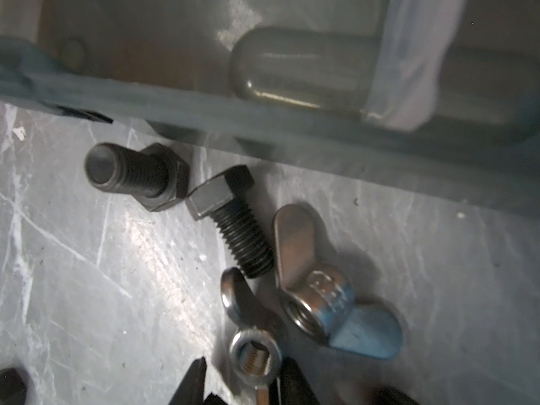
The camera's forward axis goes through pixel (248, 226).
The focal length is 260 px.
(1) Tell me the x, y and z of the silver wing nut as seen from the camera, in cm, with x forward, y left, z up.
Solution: [8.5, -0.4, -4.2]
